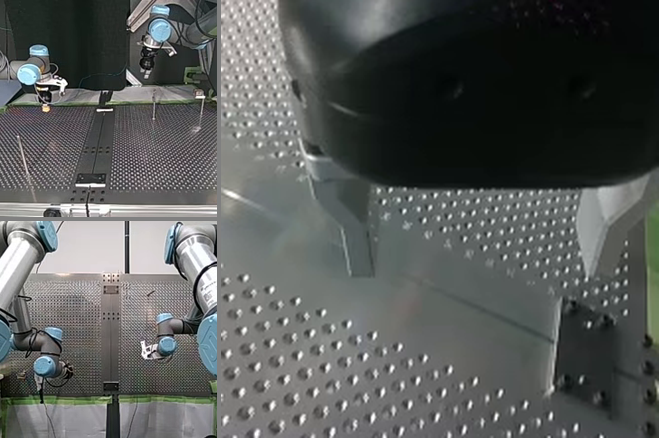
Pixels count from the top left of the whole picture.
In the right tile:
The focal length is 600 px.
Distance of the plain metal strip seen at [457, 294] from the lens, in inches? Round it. Depth: 19 inches.
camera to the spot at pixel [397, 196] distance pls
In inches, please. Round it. Its depth is about 22 inches.
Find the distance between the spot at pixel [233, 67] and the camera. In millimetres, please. It's roughly 599 millimetres from the lens.
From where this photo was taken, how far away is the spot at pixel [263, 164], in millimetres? Depth: 514 millimetres.
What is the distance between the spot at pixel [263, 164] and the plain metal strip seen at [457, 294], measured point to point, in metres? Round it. Estimated: 0.20 metres.
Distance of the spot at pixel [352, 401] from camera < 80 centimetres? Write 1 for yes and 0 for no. 1
